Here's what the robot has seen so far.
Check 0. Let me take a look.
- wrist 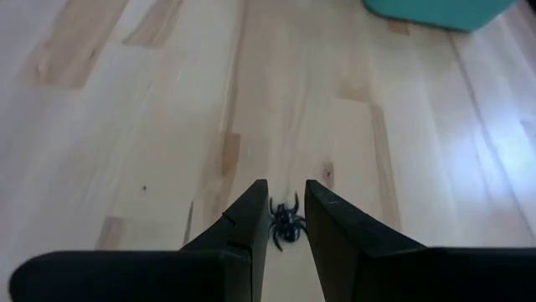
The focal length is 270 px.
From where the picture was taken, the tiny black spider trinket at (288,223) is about 6.2 inches away.
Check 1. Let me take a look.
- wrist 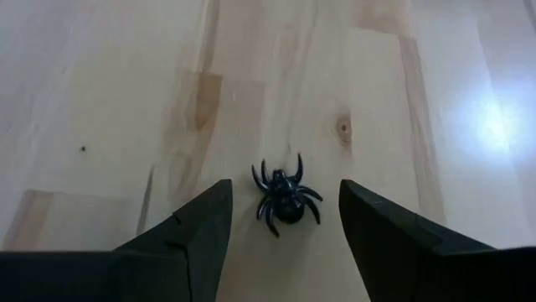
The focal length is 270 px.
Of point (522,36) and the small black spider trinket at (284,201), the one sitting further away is point (522,36).
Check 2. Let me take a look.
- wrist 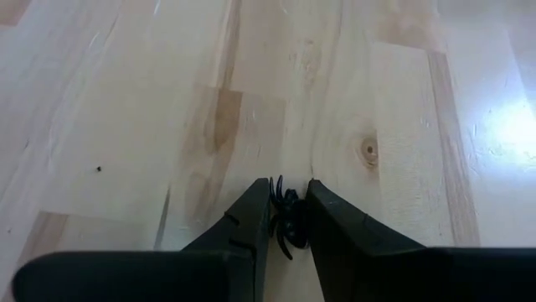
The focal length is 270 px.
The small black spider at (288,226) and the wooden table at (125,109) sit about 3.2 inches from each other.
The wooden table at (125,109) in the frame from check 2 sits 4.5 inches from the camera.
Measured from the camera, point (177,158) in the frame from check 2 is 4.3 inches away.
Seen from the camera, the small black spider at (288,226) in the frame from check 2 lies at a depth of 4.0 inches.
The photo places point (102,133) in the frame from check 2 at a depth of 4.3 inches.
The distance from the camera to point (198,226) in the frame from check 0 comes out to 5.9 inches.
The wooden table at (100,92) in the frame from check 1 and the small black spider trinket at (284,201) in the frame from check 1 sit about 3.7 inches from each other.
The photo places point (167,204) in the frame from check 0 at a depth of 6.0 inches.
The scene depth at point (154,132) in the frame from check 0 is 6.8 inches.
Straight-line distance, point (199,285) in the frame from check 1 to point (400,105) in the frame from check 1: 5.0 inches.
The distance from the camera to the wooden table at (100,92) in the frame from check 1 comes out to 4.7 inches.
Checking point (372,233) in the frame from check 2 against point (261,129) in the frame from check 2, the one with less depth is point (372,233) in the frame from check 2.
